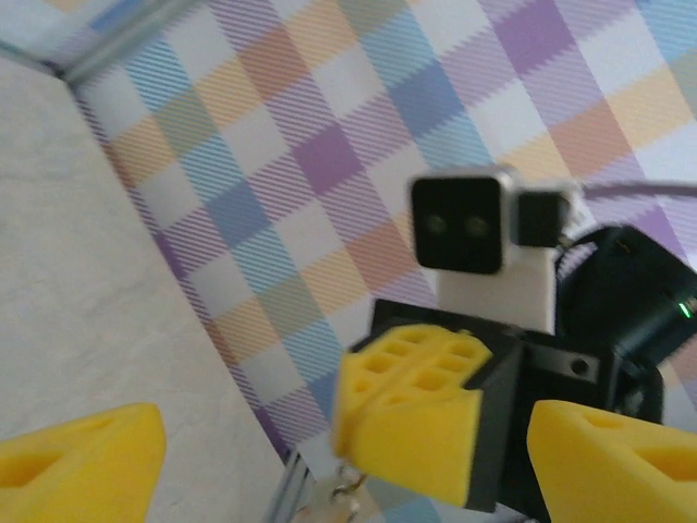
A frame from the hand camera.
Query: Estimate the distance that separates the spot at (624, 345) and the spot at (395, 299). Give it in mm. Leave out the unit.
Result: 494
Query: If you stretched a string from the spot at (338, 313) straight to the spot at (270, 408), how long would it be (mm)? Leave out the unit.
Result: 209
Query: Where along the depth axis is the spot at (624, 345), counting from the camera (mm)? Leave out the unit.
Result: 200
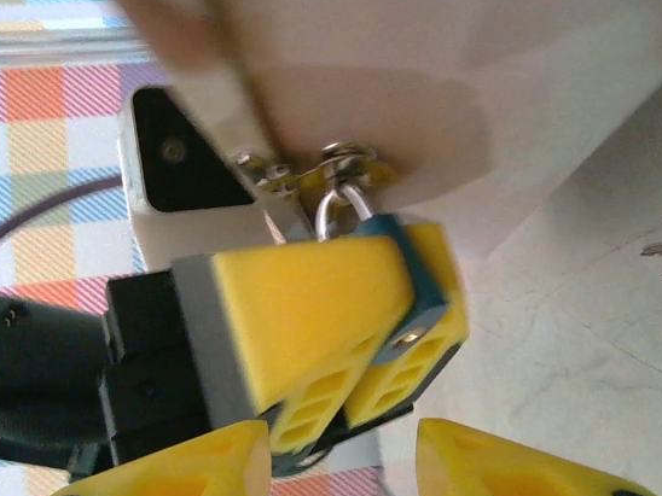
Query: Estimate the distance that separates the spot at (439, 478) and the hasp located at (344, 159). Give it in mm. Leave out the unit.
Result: 63
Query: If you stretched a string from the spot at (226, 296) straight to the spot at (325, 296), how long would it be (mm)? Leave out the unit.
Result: 20
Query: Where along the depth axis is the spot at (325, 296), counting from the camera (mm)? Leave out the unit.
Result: 87
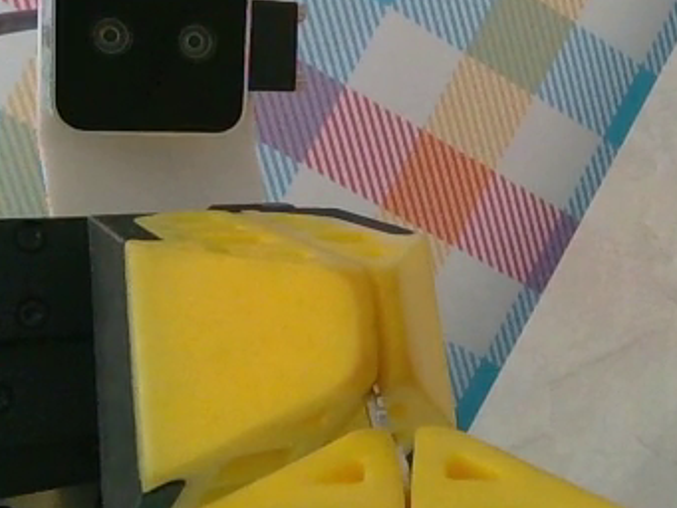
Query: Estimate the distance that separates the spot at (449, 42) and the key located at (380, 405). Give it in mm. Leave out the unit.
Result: 698
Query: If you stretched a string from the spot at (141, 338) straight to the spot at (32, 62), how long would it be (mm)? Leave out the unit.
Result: 669
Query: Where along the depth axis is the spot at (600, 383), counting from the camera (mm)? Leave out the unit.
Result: 578
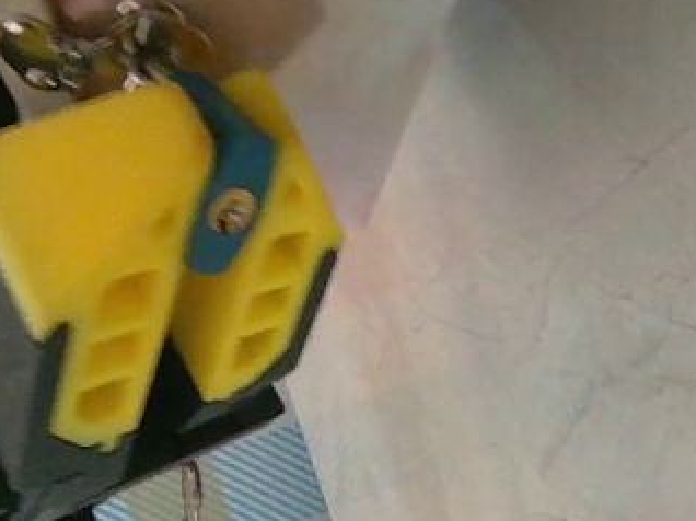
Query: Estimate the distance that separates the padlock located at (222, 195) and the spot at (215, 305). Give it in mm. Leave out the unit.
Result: 31
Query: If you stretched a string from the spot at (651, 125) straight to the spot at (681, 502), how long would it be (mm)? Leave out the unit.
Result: 103
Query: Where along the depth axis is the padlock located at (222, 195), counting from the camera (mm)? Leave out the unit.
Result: 128
